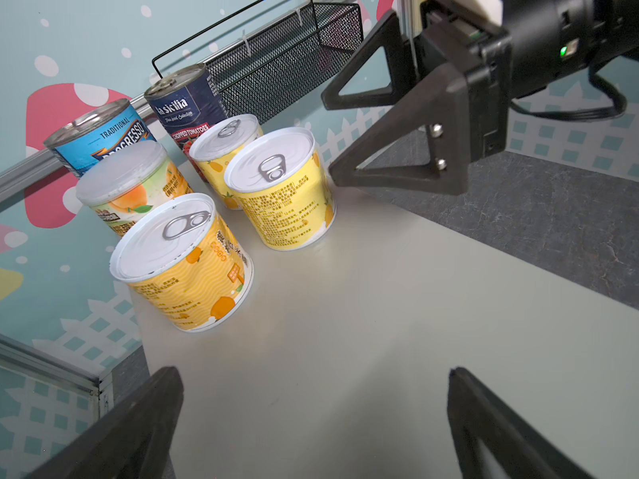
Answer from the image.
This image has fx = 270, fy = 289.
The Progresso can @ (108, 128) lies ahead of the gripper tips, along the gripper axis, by 7.9in.
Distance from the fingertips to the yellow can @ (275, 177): 5.1in.
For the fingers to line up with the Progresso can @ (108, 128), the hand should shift 7.3in left.
